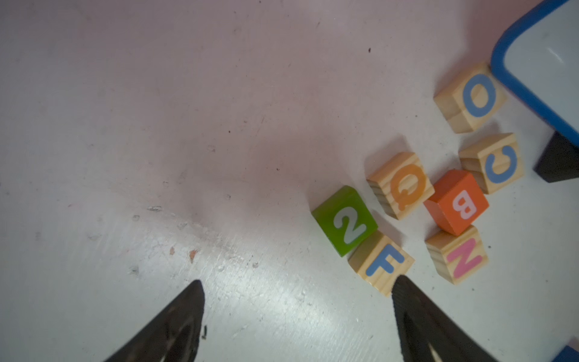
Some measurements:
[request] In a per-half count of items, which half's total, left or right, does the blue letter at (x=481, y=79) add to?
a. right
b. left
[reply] a
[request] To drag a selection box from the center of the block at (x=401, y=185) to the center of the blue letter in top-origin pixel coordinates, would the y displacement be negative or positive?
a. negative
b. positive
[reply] a
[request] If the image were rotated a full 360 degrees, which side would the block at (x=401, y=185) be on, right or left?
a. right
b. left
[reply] a
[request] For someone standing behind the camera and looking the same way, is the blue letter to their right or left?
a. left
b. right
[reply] b
